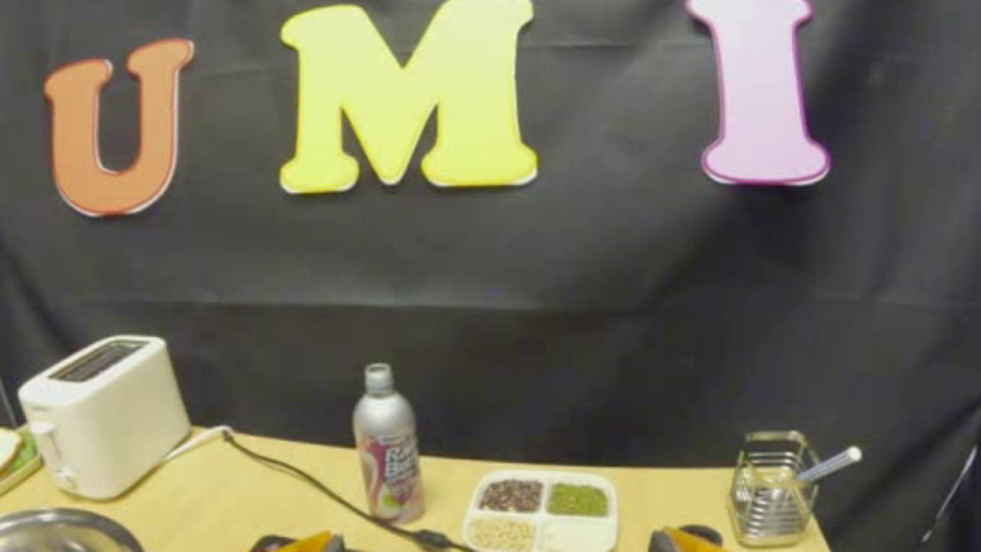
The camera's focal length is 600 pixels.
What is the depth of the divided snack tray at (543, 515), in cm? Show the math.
Real size: about 16.8 cm
Edges: (463, 518), (619, 518)
Size in pixels = 619 - 463 = 156 px
Distance = focal length * real size / size in pixels = 600 * 16.8 / 156 = 64.6 cm
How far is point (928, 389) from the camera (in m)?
0.71
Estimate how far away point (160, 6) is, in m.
0.72
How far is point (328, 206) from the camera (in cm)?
76.3
